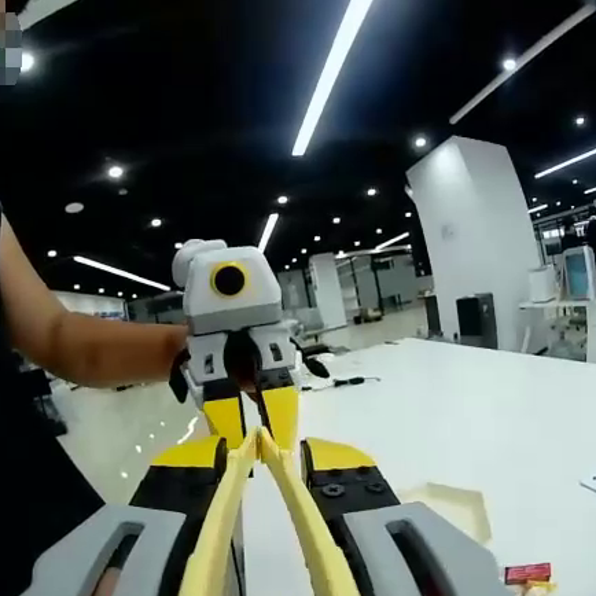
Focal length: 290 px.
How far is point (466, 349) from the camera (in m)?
1.214
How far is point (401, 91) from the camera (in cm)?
178.8
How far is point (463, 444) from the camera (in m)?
0.512
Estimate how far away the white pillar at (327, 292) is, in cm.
568.2
